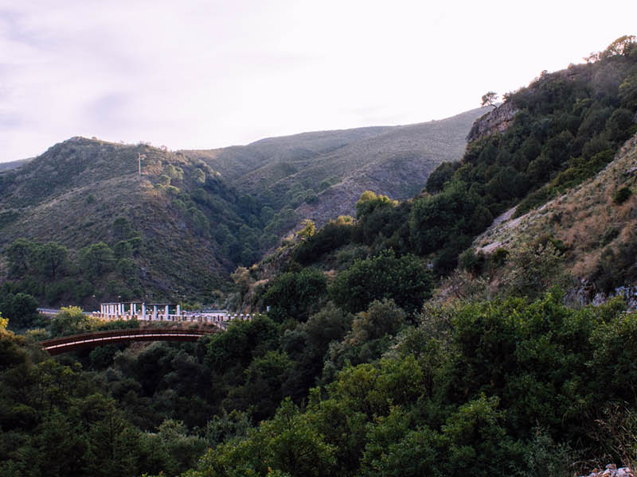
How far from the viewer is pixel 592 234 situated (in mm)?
23737

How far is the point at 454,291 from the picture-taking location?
87.7ft

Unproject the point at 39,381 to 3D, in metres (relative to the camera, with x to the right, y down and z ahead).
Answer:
(-15.31, 7.95, 33.81)

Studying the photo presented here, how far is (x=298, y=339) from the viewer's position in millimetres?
33359

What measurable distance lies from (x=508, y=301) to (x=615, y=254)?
426 inches

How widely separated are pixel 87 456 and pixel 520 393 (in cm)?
1718

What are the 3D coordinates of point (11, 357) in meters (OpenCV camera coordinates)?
(-18.16, 7.14, 36.66)

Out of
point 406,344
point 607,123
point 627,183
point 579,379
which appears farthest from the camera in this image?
point 607,123

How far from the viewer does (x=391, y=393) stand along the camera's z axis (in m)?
13.1

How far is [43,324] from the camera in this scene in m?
65.6

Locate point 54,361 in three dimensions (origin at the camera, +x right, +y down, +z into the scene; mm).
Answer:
(-16289, 7705, 37932)

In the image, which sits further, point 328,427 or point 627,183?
point 627,183

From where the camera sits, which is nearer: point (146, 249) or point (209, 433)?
point (209, 433)

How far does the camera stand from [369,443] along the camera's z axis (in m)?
11.6

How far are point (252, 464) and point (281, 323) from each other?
27.4m

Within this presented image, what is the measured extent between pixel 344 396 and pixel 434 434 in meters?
4.54

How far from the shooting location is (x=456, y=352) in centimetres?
1152

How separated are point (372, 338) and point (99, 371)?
29.2 m

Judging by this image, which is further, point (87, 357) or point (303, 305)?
point (87, 357)

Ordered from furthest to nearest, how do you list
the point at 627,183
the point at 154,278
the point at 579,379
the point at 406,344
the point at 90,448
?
the point at 154,278, the point at 627,183, the point at 90,448, the point at 406,344, the point at 579,379

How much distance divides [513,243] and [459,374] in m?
19.2

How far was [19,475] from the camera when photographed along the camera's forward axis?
2085 centimetres

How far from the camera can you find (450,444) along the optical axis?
9.56 meters
